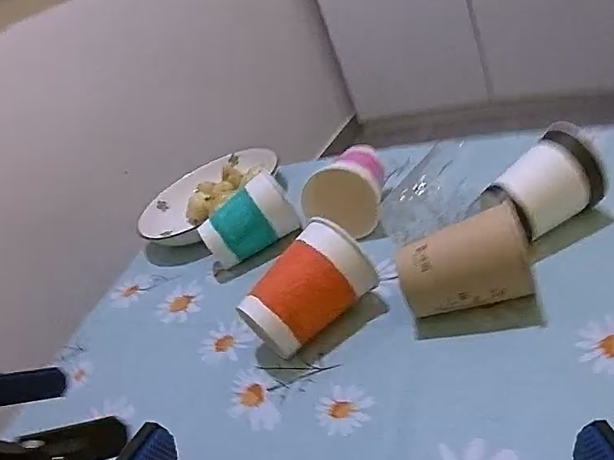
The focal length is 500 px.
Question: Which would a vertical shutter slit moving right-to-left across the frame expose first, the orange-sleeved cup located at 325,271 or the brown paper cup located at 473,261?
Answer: the brown paper cup

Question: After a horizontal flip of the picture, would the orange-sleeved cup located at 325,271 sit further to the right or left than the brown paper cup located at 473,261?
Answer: right

